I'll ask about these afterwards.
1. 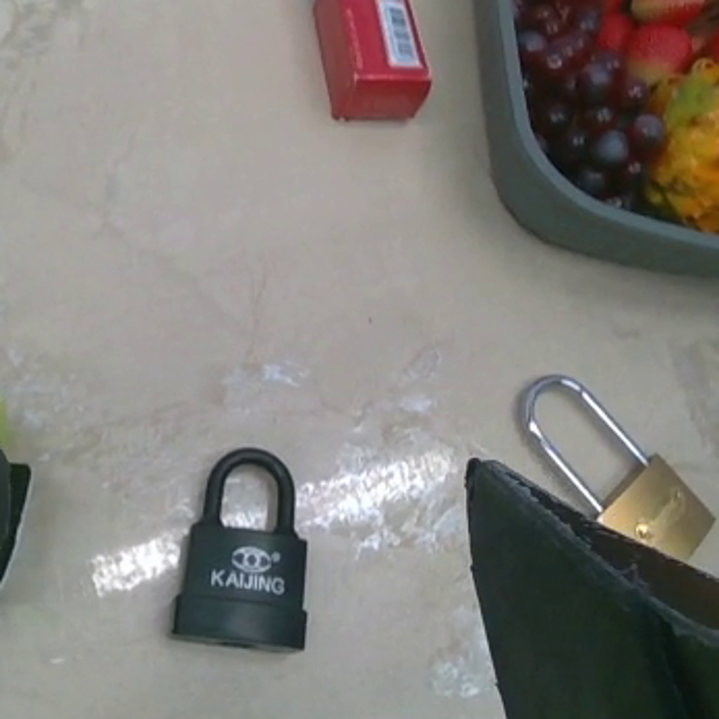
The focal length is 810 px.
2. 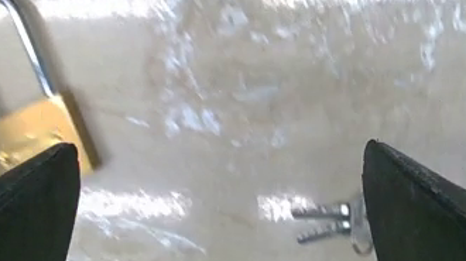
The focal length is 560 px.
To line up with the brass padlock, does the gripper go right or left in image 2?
left

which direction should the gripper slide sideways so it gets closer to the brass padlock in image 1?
right

